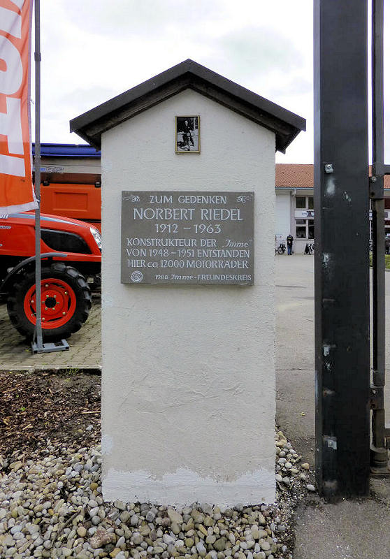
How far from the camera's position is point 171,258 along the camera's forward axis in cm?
233

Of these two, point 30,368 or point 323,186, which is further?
point 30,368

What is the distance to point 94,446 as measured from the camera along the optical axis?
3045 mm

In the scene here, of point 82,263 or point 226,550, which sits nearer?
point 226,550

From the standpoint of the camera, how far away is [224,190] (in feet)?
7.53

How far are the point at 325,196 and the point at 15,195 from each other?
306cm

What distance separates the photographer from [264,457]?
93.4 inches

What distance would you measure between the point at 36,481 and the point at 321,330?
195 centimetres

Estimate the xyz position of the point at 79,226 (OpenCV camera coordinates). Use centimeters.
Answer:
(-179, -82, 674)

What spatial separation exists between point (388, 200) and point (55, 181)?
2842 centimetres

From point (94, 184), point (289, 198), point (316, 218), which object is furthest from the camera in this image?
point (289, 198)

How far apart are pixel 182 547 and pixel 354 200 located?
2000 millimetres

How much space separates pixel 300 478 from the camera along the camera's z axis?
8.79ft

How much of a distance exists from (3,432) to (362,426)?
8.50ft

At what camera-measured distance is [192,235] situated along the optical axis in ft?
7.63

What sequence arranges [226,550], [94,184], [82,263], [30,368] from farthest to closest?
[94,184] > [82,263] > [30,368] > [226,550]

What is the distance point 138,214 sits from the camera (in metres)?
2.30

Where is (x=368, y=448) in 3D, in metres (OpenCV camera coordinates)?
(0.99, 0.96, 2.48)

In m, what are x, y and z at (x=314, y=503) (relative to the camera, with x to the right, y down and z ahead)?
(0.67, 1.26, 2.45)

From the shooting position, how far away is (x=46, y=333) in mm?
5734

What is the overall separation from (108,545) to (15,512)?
0.61 m

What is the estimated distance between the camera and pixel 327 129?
2.39 metres
